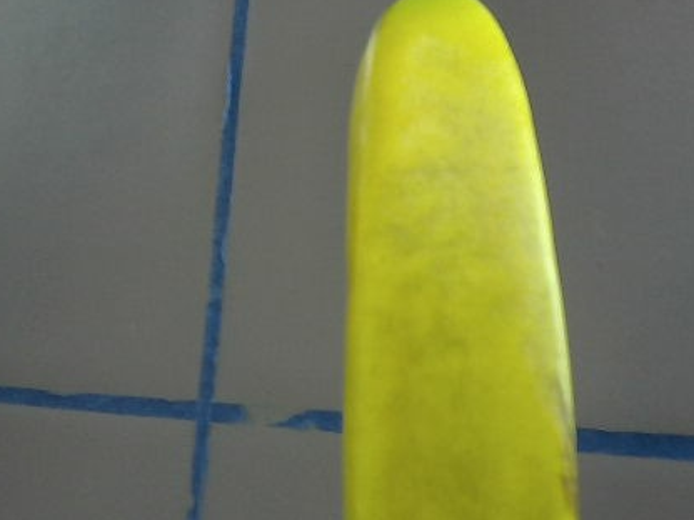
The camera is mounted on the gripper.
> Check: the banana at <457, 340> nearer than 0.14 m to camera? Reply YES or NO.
YES.
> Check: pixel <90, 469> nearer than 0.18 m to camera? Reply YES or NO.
NO.
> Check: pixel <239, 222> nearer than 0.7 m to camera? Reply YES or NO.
YES.
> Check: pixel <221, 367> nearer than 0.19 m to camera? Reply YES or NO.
NO.
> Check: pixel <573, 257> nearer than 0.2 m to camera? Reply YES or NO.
NO.
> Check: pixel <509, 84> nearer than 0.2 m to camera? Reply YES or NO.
YES.
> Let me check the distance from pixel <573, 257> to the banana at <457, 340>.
Somewhere around 0.251 m.
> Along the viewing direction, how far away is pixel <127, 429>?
Looks like 0.432 m.
